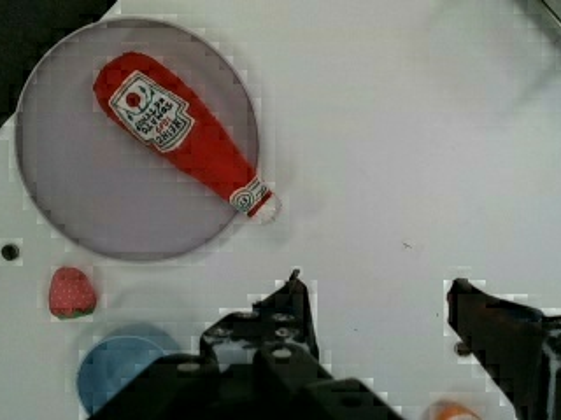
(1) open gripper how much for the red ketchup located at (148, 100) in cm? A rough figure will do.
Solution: 6 centimeters
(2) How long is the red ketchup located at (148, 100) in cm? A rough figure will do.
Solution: 21 centimeters
